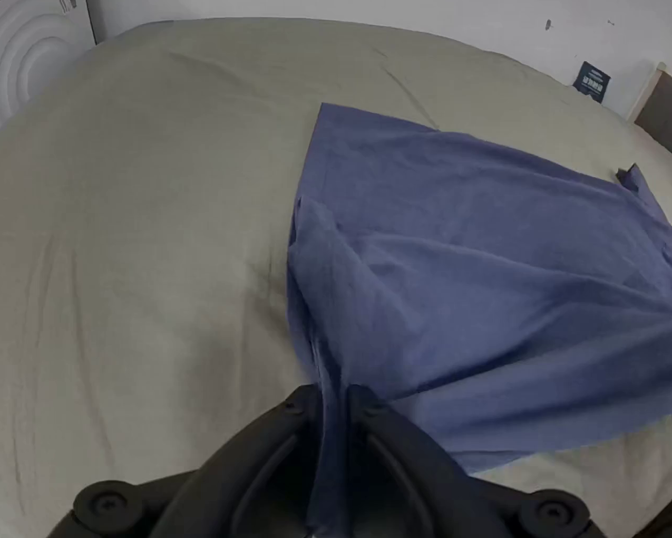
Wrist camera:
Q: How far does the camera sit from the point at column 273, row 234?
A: 0.215 meters.
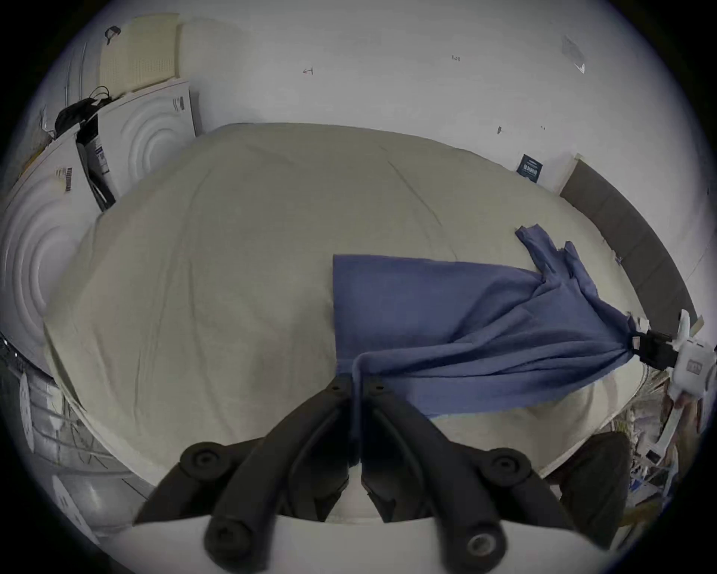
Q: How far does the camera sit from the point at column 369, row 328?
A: 0.198 meters.
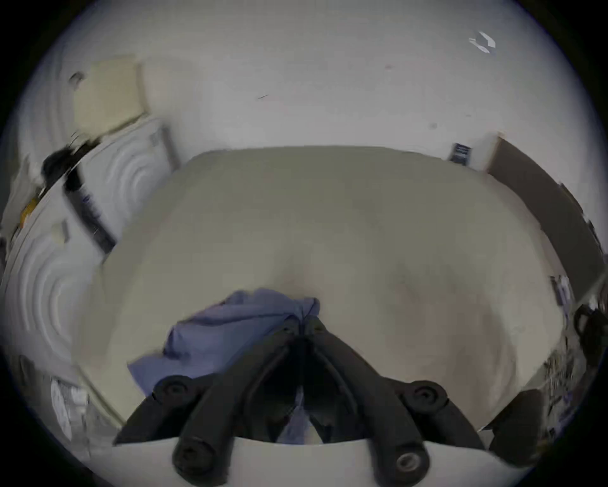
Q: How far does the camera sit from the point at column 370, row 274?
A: 0.329 meters.
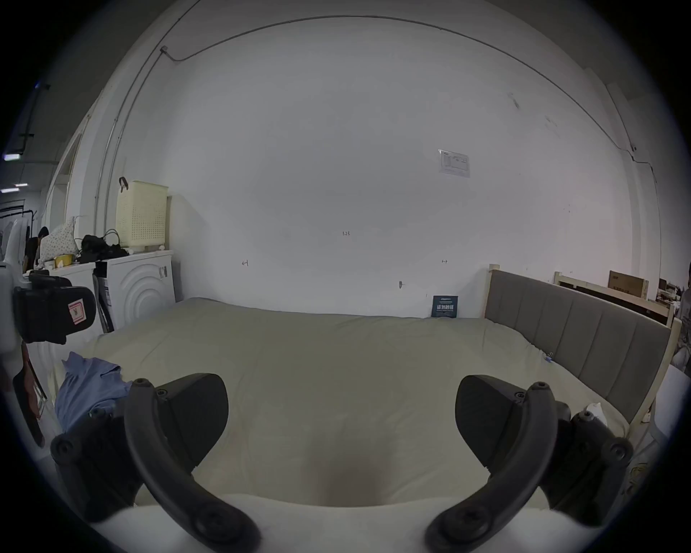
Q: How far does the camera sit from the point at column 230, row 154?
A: 1.096 meters.
